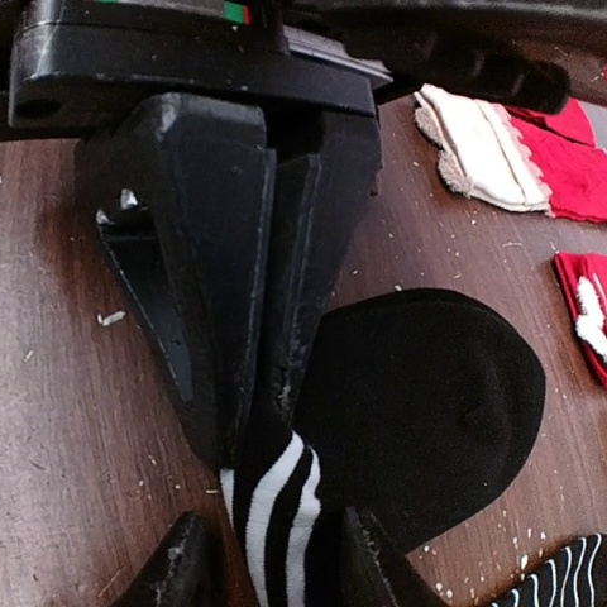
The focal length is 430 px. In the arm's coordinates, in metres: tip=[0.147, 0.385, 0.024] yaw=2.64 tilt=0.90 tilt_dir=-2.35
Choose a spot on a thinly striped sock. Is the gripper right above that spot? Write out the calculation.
Thinly striped sock: pixel (587, 574)
Going straight down, the gripper lands at: (276, 530)
Gap right in the picture: about 0.148 m
Gap up in the picture: about -0.045 m
Picture right, in the arm's axes = (cos(yaw), sin(yaw)) = (cos(2.64), sin(2.64)) = (-0.877, 0.481)
Picture up, in the arm's axes = (-sin(yaw), cos(yaw)) = (-0.481, -0.877)
Move = gap right * picture right + gap up * picture up = 0.148 * (-0.877, 0.481) + (-0.045) * (-0.481, -0.877) = (-0.108, 0.111) m
Goal = tip + move = (0.147, 0.385) + (-0.108, 0.111) = (0.039, 0.496) m
Distance to move = sqrt((-0.108)^2 + 0.111^2) = 0.155 m
Lined up (within 0.02 m)? 0.155 >= 0.02, so no
